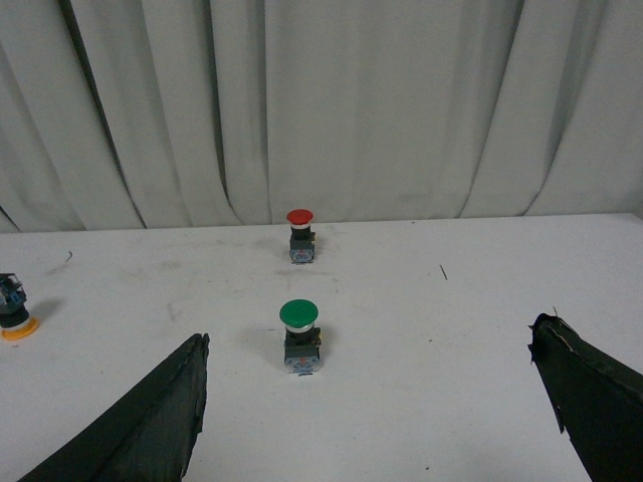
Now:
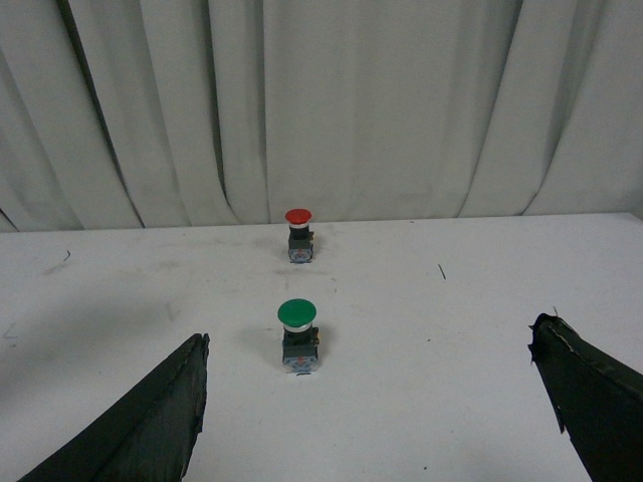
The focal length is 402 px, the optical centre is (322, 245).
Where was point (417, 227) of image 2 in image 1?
[418, 228]
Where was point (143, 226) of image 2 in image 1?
[144, 226]
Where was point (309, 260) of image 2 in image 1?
[311, 261]
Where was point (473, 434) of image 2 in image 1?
[475, 434]
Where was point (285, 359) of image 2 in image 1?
[287, 360]
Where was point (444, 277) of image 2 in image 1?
[446, 278]
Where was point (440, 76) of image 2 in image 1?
[441, 77]
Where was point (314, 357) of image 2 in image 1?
[316, 358]
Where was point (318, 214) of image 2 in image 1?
[320, 214]
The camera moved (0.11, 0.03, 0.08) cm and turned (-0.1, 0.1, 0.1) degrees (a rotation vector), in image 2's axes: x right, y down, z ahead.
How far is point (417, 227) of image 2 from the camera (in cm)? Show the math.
Match in image 1: (418, 228)
Lens distortion: small
Without the rotation = (418, 228) rotated by (0.1, -0.1, -0.1) degrees = (417, 227)
Parallax in x = 417 - 417 = 0 px, too small to triangulate
Depth by eye: about 68.9 cm
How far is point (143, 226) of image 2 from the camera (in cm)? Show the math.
Match in image 1: (144, 226)
Lens distortion: small
Without the rotation = (144, 226) rotated by (0.1, -0.1, -0.1) degrees = (143, 226)
Parallax in x = 143 - 143 = 0 px, too small to triangulate
Depth by eye: about 71.5 cm
